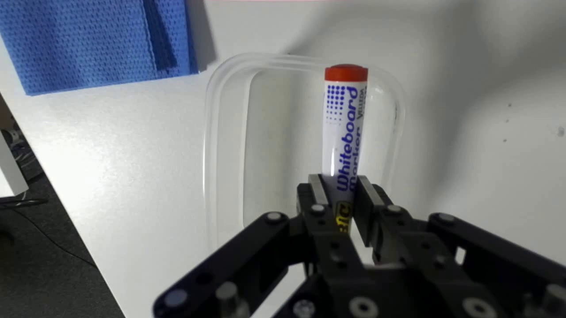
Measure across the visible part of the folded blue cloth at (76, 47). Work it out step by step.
Actual size ≈ 12.5 cm
Opposite edges: (6, 47), (193, 47)
Size in the image = 193 - 6 = 187 px
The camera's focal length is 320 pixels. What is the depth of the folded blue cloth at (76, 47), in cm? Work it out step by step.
Depth = focal length × actual size / size in the image = 320 × 12.5 / 187 = 21.4 cm
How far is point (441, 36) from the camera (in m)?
0.209
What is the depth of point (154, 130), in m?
0.251
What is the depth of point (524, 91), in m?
0.218
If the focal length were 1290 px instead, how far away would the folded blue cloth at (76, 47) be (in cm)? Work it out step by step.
Depth = focal length × actual size / size in the image = 1290 × 12.5 / 187 = 86.2 cm
